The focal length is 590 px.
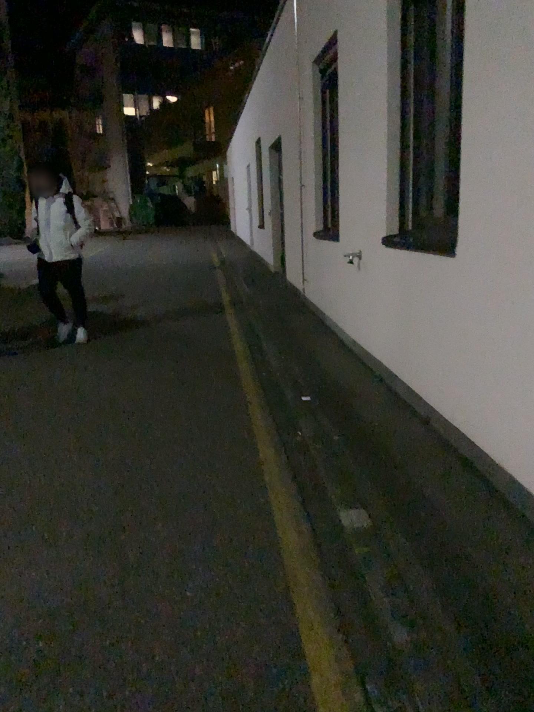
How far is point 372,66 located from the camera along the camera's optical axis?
409cm

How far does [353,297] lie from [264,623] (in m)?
3.27

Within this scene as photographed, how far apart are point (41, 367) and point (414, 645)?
4.01 m

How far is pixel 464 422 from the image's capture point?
294 centimetres

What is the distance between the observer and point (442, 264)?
3.14 meters

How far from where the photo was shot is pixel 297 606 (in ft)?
6.64

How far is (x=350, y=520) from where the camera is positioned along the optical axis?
8.29 ft

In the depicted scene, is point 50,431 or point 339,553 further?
point 50,431

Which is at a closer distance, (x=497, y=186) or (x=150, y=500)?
(x=497, y=186)

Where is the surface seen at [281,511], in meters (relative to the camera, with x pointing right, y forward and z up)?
(0.07, 2.65, -0.73)

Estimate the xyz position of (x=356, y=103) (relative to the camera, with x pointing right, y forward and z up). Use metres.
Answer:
(0.67, 4.37, 1.81)

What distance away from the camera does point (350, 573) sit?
7.29ft

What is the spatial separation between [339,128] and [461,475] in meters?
3.07

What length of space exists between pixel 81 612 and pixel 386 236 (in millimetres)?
2934

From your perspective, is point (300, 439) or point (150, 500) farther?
point (300, 439)

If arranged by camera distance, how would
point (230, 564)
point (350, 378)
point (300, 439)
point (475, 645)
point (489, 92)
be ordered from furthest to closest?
point (350, 378) > point (300, 439) > point (489, 92) > point (230, 564) > point (475, 645)

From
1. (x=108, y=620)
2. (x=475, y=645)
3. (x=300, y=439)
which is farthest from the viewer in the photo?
(x=300, y=439)

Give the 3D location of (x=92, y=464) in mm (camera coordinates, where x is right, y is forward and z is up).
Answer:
(-935, 3178, -625)

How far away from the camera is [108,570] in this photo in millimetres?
2271

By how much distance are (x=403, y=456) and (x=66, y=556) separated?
66.5 inches

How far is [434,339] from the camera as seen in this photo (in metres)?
3.30

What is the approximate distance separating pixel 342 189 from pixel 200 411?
7.16ft

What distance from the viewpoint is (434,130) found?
11.8 feet
